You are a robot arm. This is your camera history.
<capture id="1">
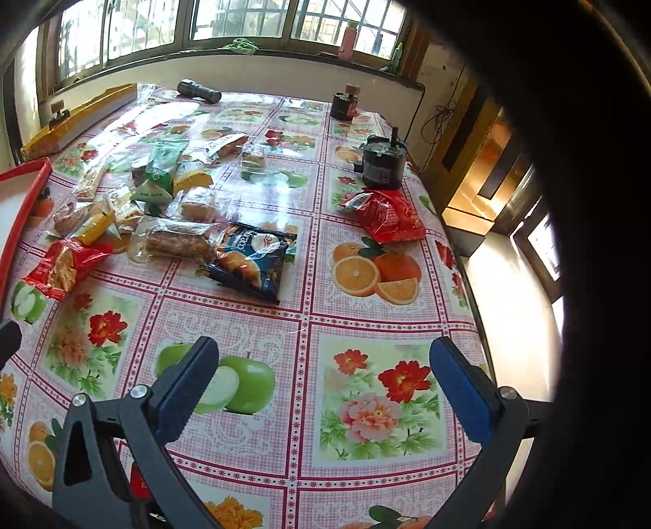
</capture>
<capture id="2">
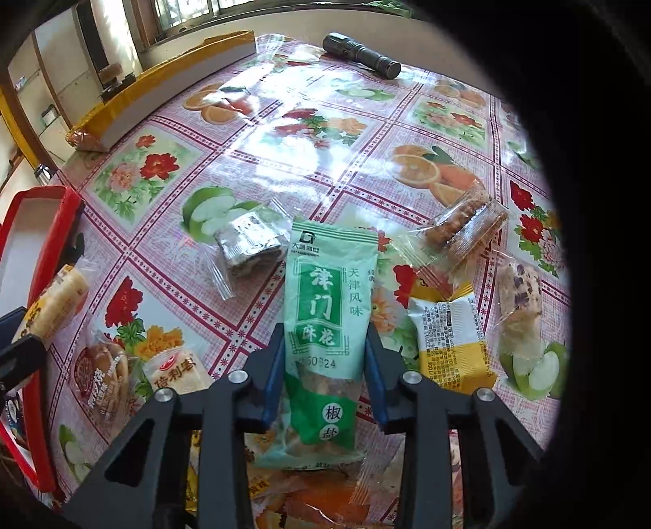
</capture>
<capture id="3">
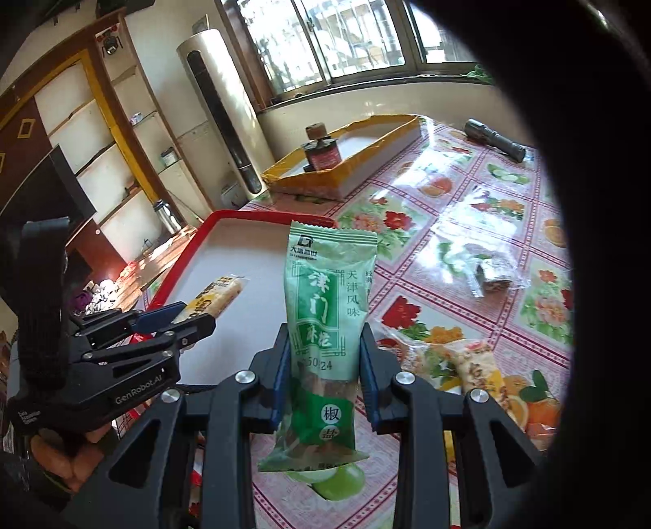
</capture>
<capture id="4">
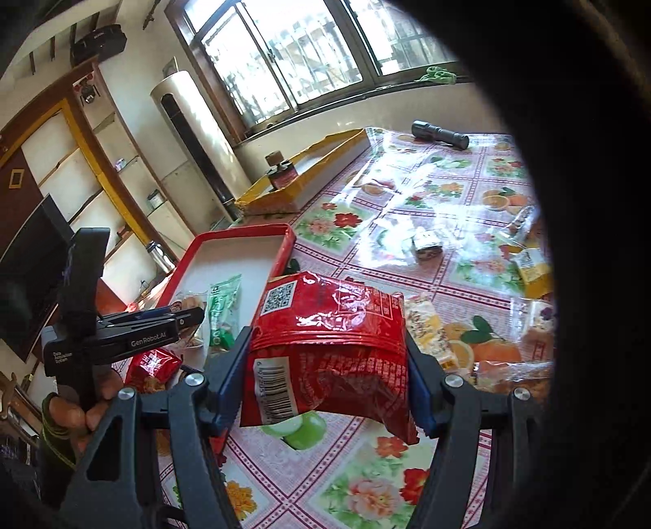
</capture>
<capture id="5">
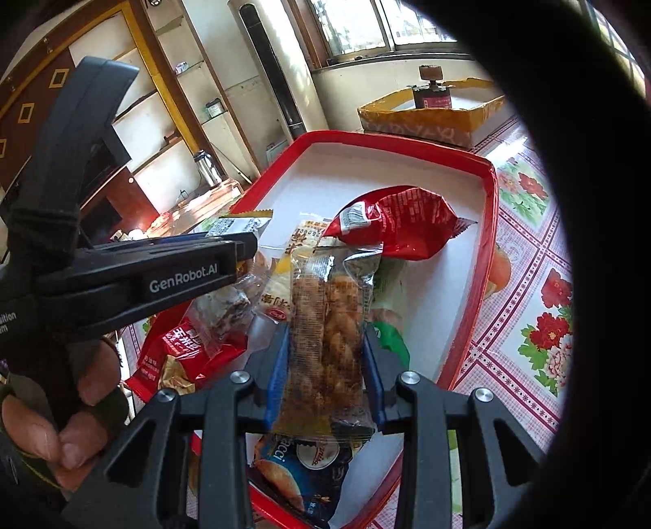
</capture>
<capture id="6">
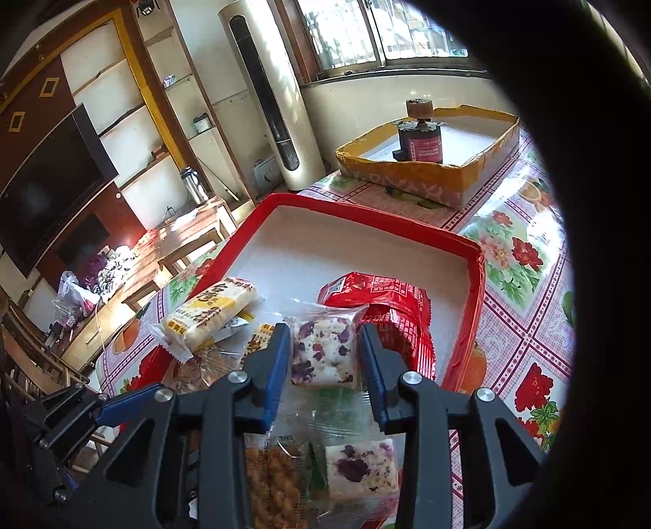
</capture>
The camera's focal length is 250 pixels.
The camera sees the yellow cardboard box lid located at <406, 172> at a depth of 23.0 centimetres.
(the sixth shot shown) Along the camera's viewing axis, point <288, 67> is 134.7 centimetres out.
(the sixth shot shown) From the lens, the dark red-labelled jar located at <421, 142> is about 26.2 centimetres away.
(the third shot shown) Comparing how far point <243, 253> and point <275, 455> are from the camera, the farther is point <243, 253>.
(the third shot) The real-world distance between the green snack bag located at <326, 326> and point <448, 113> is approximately 126.1 centimetres.
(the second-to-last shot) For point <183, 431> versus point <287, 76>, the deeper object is point <287, 76>.
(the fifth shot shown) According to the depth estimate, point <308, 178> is 24.3 centimetres from the camera.
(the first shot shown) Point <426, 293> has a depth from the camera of 22.3 centimetres.
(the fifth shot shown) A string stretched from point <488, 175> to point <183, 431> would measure 25.0 centimetres.
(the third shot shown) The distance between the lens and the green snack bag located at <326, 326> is 10.8 centimetres.
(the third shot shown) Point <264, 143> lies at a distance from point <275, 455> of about 208.3 centimetres.
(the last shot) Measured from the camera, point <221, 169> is 178.1 centimetres away.
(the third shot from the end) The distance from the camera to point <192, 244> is 39.6 centimetres.
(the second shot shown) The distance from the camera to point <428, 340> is 10.9 centimetres.
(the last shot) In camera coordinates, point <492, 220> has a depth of 20.6 centimetres.
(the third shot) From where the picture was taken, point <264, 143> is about 180.5 centimetres away.
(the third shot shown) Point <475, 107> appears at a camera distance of 79.9 centimetres.
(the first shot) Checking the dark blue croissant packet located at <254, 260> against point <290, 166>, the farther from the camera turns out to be point <290, 166>.
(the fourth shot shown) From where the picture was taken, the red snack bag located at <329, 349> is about 8.3 centimetres away.
